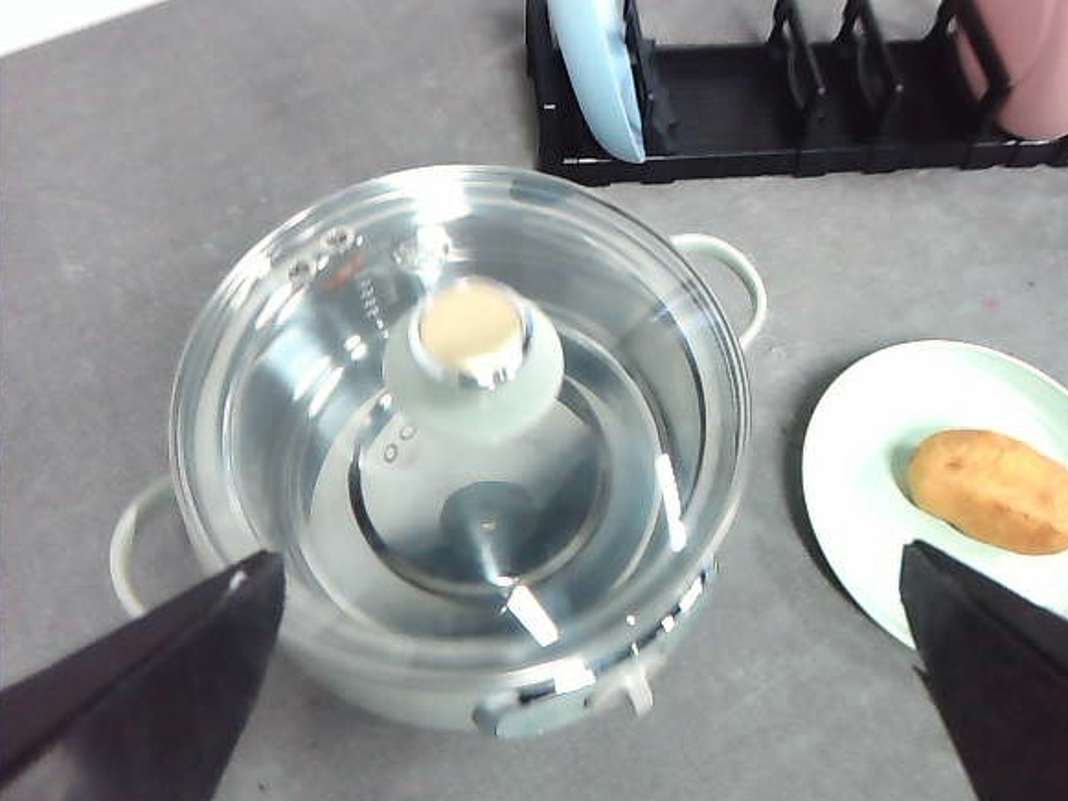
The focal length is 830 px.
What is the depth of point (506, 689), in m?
0.32
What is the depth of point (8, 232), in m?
0.54
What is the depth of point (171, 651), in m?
0.09
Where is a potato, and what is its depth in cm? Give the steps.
Pixel: (982, 482)
Edges: (982, 541), (1016, 439)
Span in pixels = √((1016 − 982)² + (541 − 439)²) = 108 px
Real span ≈ 6.0 cm
Distance from the camera = focal length × real span ÷ span in pixels = 830 × 6.0 ÷ 108 = 46.1 cm
